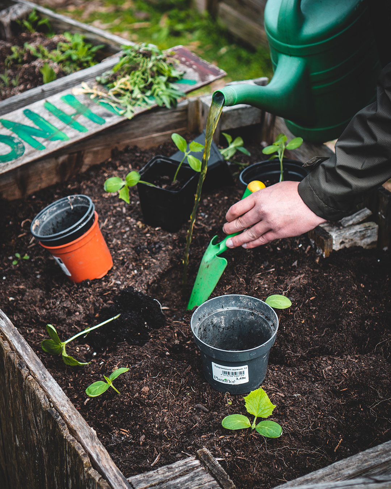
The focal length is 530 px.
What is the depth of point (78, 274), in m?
0.899
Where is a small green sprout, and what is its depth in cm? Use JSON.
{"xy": [61, 345], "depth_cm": 75.8}
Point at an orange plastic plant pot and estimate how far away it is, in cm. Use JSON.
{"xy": [83, 255], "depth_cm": 87.4}
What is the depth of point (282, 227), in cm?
73.4
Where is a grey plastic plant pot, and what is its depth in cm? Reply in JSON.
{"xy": [234, 341], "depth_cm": 78.4}
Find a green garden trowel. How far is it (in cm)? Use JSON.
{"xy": [214, 261], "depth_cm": 82.8}
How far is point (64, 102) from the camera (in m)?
1.102
